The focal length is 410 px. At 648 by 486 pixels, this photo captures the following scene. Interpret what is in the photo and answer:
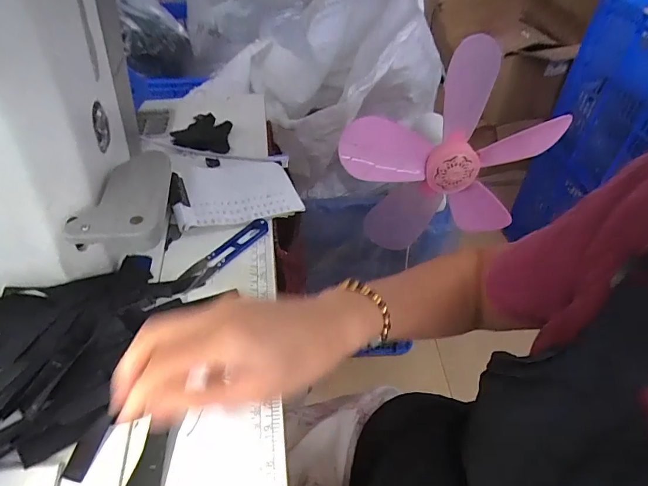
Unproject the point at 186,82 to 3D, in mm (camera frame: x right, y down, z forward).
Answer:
(-460, -539, 1385)

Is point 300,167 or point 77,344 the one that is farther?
point 300,167

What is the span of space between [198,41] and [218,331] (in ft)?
6.860

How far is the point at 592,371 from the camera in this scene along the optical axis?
18.8 cm

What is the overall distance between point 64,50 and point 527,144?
50.1cm

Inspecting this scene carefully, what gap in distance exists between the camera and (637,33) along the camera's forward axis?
35.54 inches

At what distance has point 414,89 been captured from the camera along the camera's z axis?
25.68 inches

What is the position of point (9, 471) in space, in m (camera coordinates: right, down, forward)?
(-0.212, 0.154, 0.279)

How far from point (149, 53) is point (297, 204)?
1.163 meters

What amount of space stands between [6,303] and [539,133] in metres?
0.588

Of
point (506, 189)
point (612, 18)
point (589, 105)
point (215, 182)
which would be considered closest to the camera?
point (215, 182)

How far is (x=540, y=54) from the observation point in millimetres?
1234

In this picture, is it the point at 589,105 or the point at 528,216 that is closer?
the point at 589,105

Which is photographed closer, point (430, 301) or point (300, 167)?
point (430, 301)

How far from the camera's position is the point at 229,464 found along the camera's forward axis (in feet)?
1.004

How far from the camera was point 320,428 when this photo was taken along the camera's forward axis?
467mm

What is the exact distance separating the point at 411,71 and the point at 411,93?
66 millimetres

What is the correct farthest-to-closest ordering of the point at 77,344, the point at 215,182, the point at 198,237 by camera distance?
the point at 215,182, the point at 198,237, the point at 77,344

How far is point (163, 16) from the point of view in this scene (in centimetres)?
148.7

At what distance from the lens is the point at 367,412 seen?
52.2 cm

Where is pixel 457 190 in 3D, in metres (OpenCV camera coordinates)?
(0.179, -0.071, 0.554)

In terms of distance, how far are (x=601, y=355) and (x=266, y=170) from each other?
43.4 centimetres

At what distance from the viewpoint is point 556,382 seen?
0.199m
